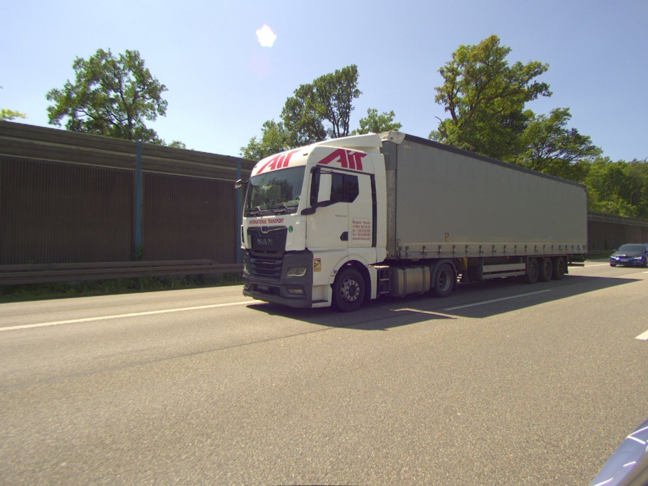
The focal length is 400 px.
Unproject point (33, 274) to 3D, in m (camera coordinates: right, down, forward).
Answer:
(-7.93, 0.82, 10.87)

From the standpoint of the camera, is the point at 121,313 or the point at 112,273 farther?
the point at 112,273

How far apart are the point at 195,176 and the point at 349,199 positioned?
900cm

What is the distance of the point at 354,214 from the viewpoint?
342 inches

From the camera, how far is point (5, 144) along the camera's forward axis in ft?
38.5

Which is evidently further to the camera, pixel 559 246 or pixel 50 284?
pixel 559 246

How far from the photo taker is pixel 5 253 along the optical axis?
38.1ft

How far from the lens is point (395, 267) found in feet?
32.0

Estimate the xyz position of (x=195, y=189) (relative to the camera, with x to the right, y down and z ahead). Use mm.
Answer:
(-4991, -1976, 15436)

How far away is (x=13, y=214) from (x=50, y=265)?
2063 millimetres

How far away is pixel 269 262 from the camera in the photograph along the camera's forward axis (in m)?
8.89

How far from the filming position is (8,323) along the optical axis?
7.34 metres

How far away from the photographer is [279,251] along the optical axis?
882cm

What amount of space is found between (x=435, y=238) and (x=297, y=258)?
425 cm

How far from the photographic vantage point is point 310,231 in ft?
26.0

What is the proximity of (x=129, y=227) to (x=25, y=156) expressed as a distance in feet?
11.7

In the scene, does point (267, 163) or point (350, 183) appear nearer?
point (350, 183)

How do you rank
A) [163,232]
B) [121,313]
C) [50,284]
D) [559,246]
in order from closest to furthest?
[121,313], [50,284], [163,232], [559,246]

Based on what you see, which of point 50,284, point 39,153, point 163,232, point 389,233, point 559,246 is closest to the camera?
point 389,233

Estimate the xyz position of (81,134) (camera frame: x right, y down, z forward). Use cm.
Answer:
(-796, -341, 1301)

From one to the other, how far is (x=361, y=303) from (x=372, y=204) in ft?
7.03

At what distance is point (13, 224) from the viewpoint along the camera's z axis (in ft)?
38.4

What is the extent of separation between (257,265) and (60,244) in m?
7.50
